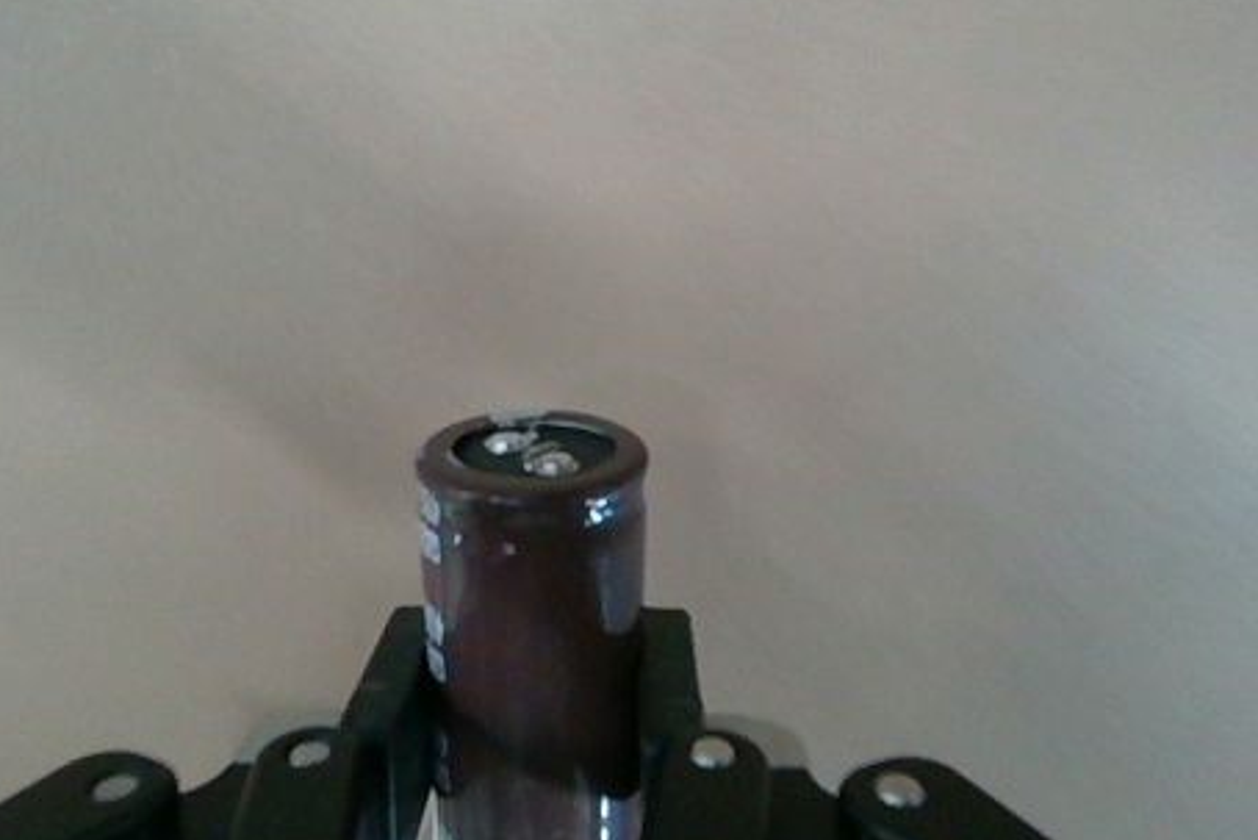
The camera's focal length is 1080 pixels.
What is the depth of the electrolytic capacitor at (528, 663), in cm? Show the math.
True span ≈ 2.7 cm
Endpoints: (428, 663), (638, 663)
Span in the image = 638 − 428 = 210 px
Depth = focal length × true span / span in the image = 1080 × 2.7 / 210 = 13.9 cm
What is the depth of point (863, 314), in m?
0.203
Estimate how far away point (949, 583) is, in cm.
21.3
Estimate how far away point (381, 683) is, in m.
0.137
